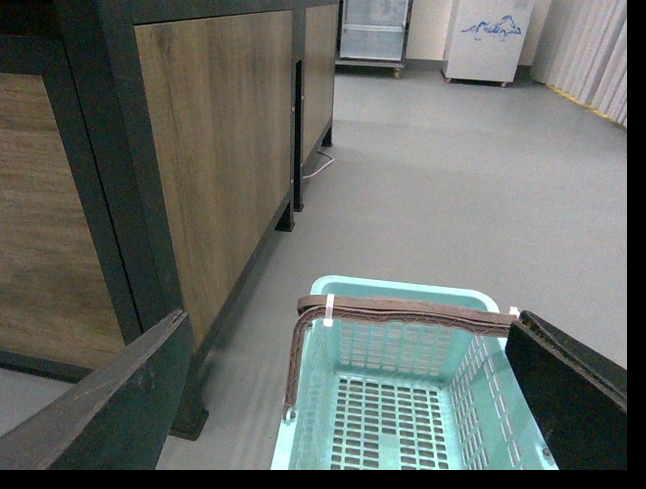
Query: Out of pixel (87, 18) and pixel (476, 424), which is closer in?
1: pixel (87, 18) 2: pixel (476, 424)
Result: 1
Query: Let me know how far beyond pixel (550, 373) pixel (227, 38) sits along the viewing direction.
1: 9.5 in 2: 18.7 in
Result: 2
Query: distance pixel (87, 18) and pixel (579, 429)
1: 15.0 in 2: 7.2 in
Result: 1
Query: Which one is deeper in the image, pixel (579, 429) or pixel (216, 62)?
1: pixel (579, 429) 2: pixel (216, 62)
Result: 2
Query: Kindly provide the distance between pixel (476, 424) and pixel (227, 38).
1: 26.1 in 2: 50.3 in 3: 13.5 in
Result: 1
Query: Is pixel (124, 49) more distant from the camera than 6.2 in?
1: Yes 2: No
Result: 1
